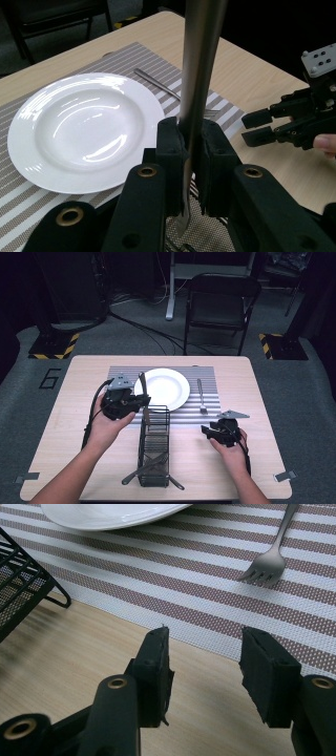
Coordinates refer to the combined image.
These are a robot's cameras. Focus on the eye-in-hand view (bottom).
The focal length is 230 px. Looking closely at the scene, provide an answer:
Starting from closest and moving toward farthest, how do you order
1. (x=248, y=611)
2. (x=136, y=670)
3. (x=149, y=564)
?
(x=136, y=670)
(x=248, y=611)
(x=149, y=564)

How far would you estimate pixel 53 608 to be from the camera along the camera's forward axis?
19.9 cm

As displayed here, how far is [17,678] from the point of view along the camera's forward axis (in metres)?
0.170

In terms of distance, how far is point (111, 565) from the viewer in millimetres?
210

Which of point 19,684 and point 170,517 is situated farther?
point 170,517

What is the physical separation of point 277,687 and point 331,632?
0.090 meters

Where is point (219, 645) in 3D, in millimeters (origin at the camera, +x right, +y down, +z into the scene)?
(33, 10, 142)

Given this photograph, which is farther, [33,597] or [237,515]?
[237,515]

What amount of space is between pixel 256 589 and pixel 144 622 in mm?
83

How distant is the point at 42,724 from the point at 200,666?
0.095 metres

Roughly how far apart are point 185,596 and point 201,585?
0.052ft

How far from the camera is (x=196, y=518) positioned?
21.7 centimetres

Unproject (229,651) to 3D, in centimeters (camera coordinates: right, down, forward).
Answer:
(3.8, 1.3, 13.8)

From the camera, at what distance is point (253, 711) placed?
117mm

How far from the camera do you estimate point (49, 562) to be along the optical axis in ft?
0.781

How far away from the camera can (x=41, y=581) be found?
0.175 m

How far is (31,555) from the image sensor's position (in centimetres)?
25.4
